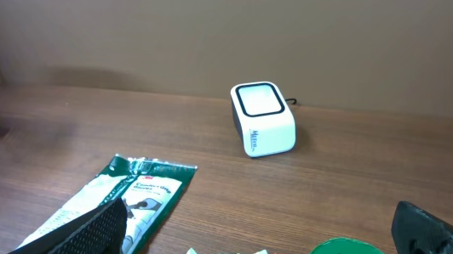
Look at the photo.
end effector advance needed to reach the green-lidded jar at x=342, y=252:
2.6 inches
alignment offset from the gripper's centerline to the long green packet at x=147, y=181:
Left by 6.1 inches, down by 6.7 inches
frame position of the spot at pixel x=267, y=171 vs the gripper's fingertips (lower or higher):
Higher
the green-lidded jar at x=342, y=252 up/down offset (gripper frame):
Down by 3.9 inches
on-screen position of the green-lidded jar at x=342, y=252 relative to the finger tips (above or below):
Below
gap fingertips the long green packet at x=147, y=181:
12.8 inches
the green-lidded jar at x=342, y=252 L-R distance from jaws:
Right by 2.3 inches
